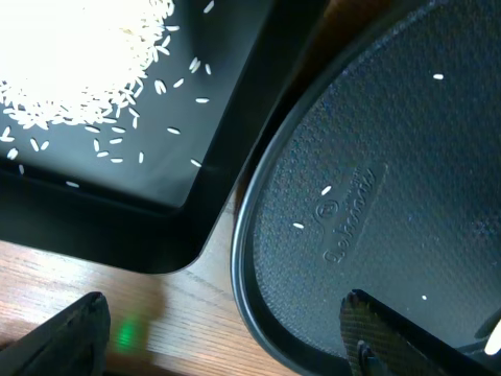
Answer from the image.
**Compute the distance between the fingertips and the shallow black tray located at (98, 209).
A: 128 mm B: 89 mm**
A

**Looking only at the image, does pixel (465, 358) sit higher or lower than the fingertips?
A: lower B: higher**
A

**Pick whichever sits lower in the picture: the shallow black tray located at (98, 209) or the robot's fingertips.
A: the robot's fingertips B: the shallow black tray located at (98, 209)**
A

